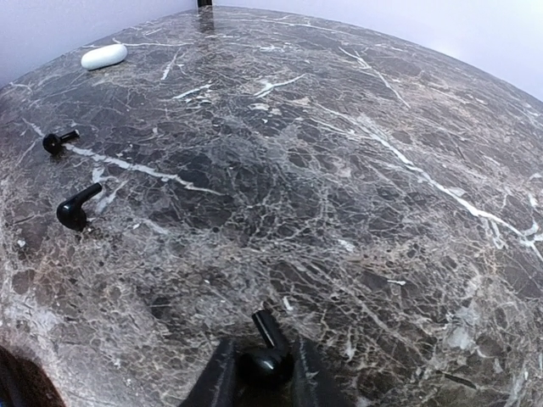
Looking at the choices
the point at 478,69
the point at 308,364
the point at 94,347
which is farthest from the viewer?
the point at 478,69

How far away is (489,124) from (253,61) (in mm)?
256

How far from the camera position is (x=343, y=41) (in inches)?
14.33

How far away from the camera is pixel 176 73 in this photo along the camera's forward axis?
0.278m

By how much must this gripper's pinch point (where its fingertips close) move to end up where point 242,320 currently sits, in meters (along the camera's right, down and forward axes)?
(-0.009, -0.007, 0.014)

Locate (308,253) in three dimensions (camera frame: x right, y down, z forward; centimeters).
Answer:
(2.0, 2.2, 12.8)

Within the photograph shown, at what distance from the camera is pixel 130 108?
9.00 inches

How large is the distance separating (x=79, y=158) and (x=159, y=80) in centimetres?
13.2

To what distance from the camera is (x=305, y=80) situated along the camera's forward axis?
256 millimetres

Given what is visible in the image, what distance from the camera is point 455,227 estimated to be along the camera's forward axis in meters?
0.135

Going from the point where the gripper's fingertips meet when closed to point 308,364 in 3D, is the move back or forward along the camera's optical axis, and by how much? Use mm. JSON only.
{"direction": "back", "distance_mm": 21}

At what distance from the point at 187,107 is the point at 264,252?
0.150 meters

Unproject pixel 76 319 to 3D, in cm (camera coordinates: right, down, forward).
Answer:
(-8.2, 5.1, 10.3)

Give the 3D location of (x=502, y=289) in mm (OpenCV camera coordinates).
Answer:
(120, 43, 108)

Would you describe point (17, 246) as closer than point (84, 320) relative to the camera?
No

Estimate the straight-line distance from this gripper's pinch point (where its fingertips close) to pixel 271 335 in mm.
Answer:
7

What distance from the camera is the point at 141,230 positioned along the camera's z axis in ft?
0.451

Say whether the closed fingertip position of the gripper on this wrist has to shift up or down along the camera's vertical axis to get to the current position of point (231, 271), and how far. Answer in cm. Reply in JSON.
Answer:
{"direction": "up", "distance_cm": 2.3}

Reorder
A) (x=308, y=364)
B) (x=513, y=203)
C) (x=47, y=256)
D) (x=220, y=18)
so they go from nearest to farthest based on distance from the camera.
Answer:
(x=308, y=364)
(x=47, y=256)
(x=513, y=203)
(x=220, y=18)

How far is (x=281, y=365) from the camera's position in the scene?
7.4 cm

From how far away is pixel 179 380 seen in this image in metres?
0.090

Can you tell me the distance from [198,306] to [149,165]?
0.101 metres

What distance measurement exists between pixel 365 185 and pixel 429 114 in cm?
12.9

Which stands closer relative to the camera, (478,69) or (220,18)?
(478,69)

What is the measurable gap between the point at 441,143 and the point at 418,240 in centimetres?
10.4

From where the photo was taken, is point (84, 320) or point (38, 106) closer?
point (84, 320)

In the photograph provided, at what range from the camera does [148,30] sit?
456 mm
